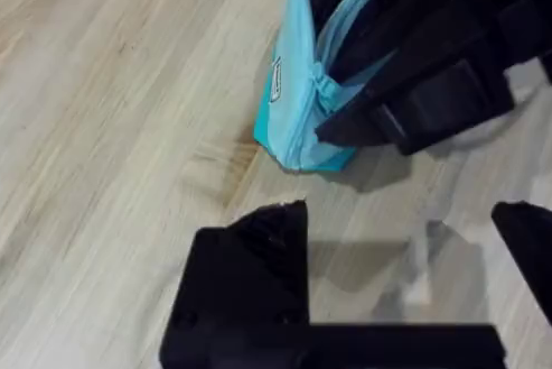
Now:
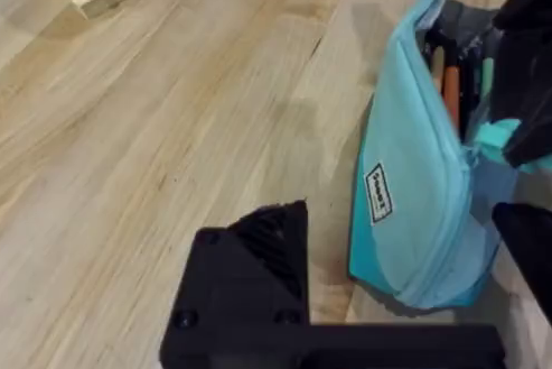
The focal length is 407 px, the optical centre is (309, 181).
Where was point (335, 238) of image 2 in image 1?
[251, 109]
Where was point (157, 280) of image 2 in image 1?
[114, 125]
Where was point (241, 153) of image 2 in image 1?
[188, 29]
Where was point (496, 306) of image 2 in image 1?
[361, 174]
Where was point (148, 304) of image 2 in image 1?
[107, 141]
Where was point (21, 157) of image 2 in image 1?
[11, 14]
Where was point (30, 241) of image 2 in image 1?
[23, 85]
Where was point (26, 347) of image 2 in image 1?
[24, 159]
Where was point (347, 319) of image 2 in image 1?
[249, 168]
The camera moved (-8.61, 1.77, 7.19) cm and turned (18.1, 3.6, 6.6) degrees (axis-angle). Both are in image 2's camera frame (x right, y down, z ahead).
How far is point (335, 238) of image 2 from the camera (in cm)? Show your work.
In image 1: (251, 109)
Lens distortion: small
Without the rotation = (251, 109) rotated by (-18.1, -3.6, -6.6) degrees = (224, 247)
Parallax in x = 224 - 335 = -111 px
Pixels from centre = 224 - 309 = -85 px
Depth = (focal length * move right - pixels from centre * move ahead) / parallax = (407 * (-8.61) - (-85) * 7.19) / (-111) = (-3504.27 - (-611.15)) / (-111) = -2893.12 / (-111) = 26.1 cm
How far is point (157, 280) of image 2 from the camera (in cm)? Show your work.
In image 1: (114, 125)
Lens distortion: small
Without the rotation = (114, 125) rotated by (-18.1, -3.6, -6.6) degrees = (80, 280)
Parallax in x = 80 - 157 = -77 px
Pixels from centre = 80 - 309 = -229 px
Depth = (focal length * move right - pixels from centre * move ahead) / parallax = (407 * (-8.61) - (-229) * 7.19) / (-77) = (-3504.27 - (-1646.51)) / (-77) = -1857.76 / (-77) = 24.1 cm
